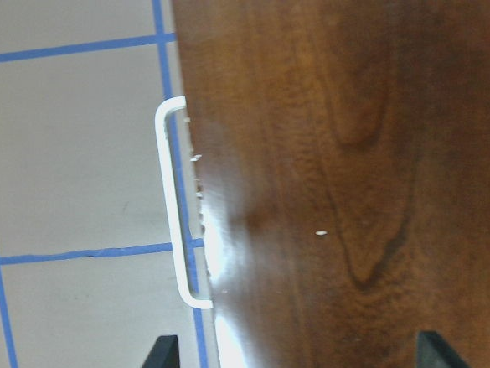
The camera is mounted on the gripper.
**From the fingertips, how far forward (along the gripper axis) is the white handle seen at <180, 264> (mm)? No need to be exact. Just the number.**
198

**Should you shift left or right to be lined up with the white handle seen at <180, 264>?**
left

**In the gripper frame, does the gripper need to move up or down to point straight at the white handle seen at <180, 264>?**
down

